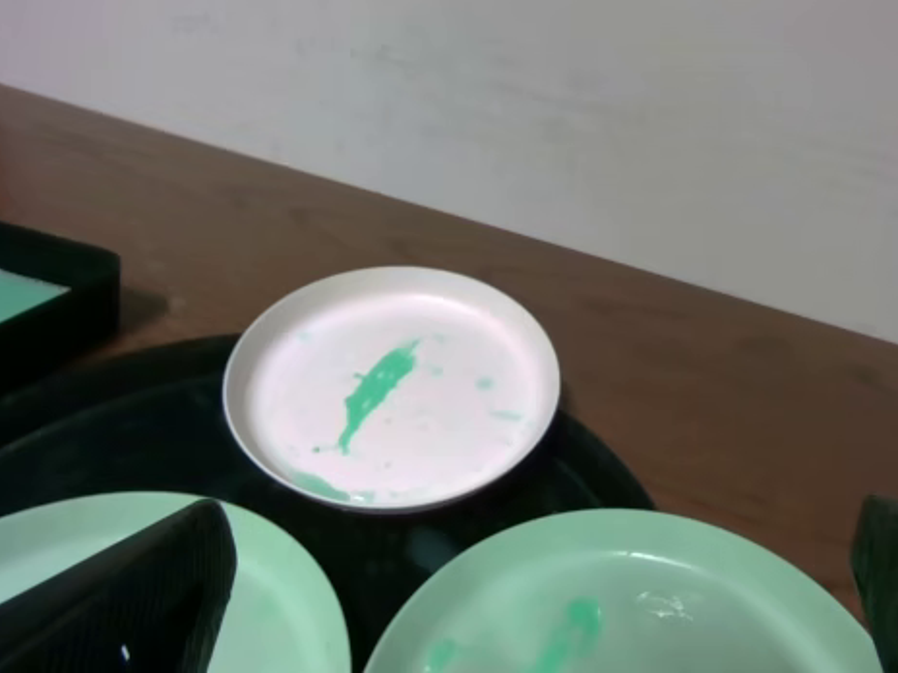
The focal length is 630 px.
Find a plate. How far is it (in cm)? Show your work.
Pixel: (391, 383)
Opposite edges: (223, 388), (558, 388)
Apparent size = 558 − 223 = 335 px
True size ≈ 18.0 cm
Depth = focal length × true size ÷ apparent size = 630 × 18.0 ÷ 335 = 33.9 cm
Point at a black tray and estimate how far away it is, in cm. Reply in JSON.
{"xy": [113, 430], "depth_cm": 32.1}
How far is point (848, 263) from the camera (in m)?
0.546
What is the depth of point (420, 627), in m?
0.241
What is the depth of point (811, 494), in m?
0.370
